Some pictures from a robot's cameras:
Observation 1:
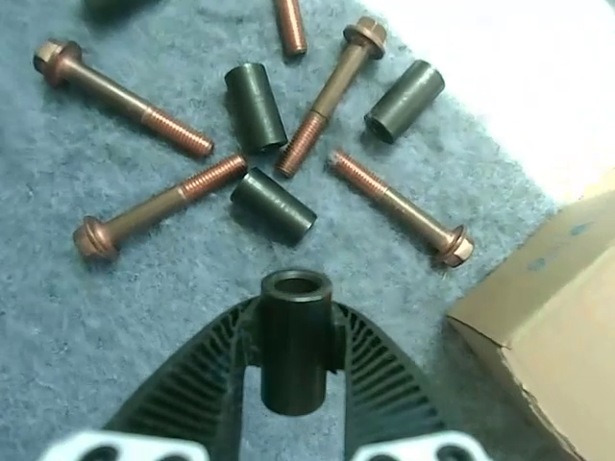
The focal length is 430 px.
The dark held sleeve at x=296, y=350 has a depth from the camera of 112 mm.
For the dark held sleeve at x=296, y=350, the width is 22 mm.
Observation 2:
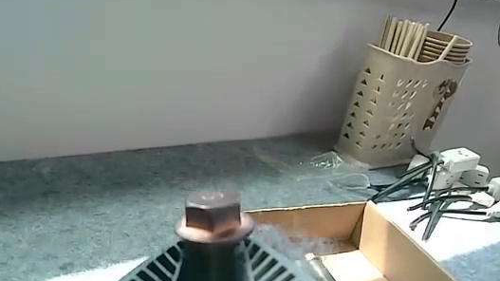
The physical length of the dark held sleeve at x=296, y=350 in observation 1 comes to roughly 39 mm.
